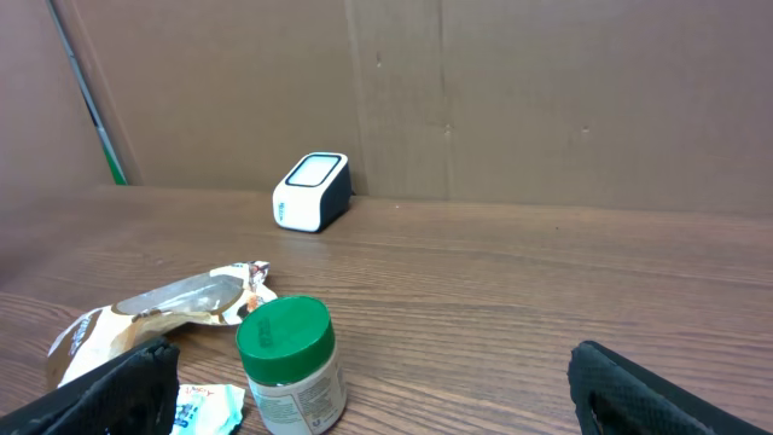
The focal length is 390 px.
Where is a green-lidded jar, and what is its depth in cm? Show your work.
Location: (285, 336)
Opposite edges: (247, 377), (337, 358)
Size in the image = √((337 - 247)² + (377 - 358)²) = 92 px
Physical size ≈ 6.0 cm
Depth = focal length × physical size / size in the image = 390 × 6.0 / 92 = 25.4 cm
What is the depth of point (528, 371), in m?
0.318
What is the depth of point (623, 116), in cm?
51.0
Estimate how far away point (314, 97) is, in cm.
67.0
